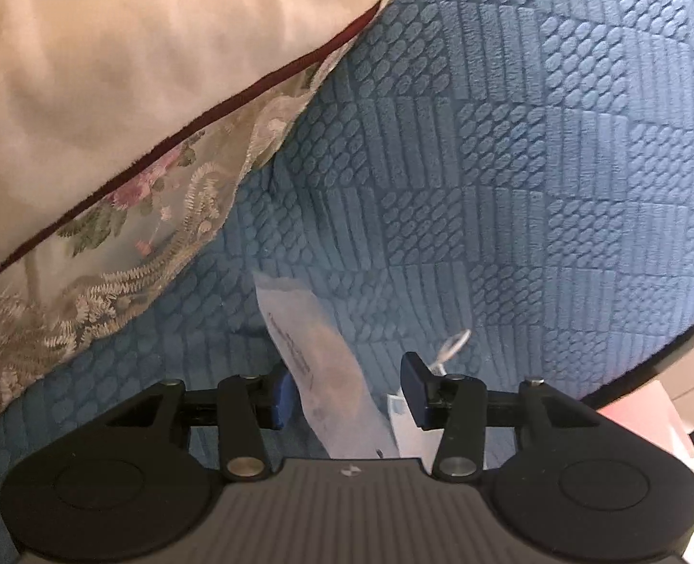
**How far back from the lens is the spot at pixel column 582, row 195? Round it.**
The camera is 20 cm from the spot at pixel column 582, row 195.

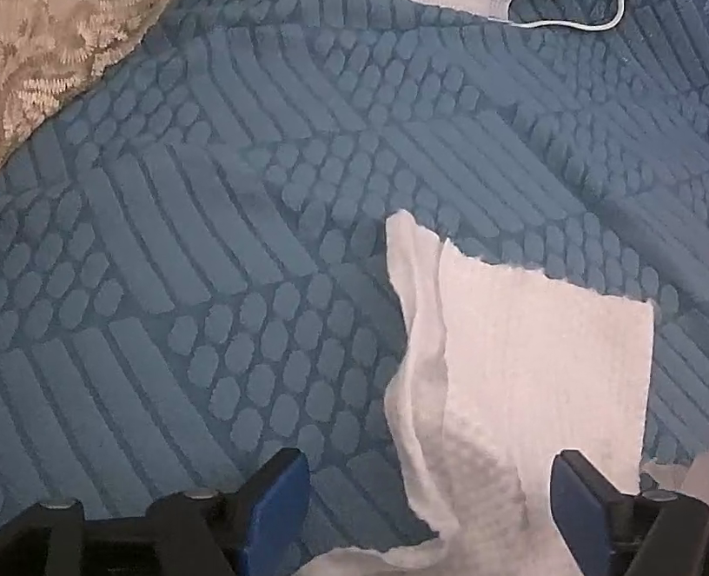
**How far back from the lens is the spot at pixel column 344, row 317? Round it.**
The camera is 20 cm from the spot at pixel column 344, row 317.

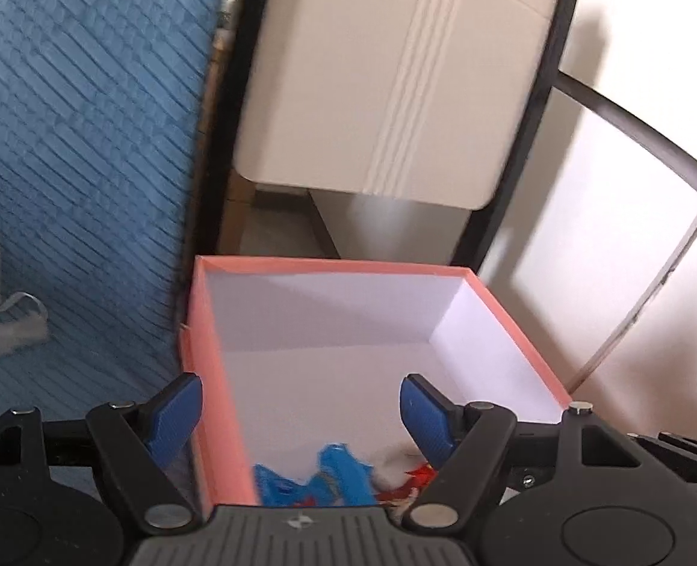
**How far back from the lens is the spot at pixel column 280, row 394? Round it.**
The camera is 43 cm from the spot at pixel column 280, row 394.

